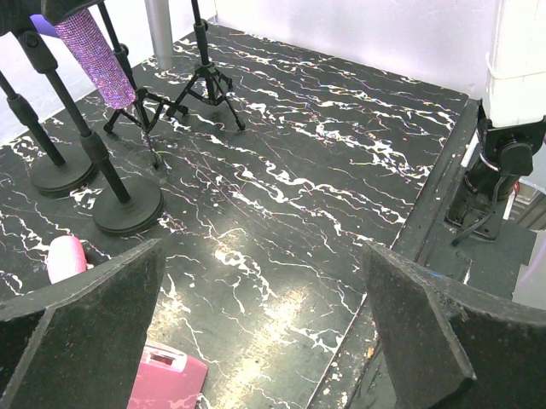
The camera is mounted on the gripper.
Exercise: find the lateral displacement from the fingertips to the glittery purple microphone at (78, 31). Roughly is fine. 7 inches left
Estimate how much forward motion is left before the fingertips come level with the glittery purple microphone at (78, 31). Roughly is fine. 10 inches
